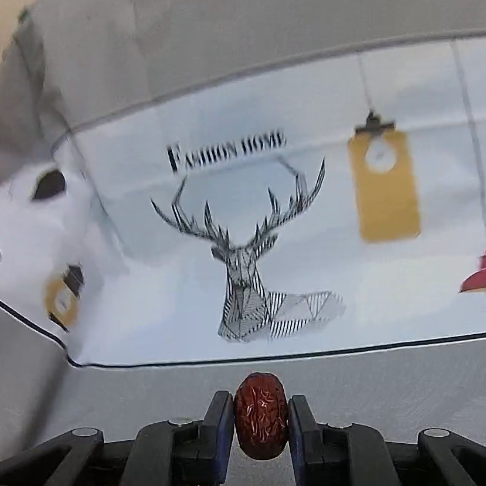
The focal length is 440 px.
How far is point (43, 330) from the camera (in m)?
0.40
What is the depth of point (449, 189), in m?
0.40
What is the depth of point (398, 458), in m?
0.09
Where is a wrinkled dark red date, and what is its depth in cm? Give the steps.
Location: (261, 416)
Edge pixels: (261, 372), (261, 460)
Span in the image = 460 - 372 = 88 px
True span ≈ 2.9 cm
Depth = focal length × true span / span in the image = 440 × 2.9 / 88 = 14.5 cm
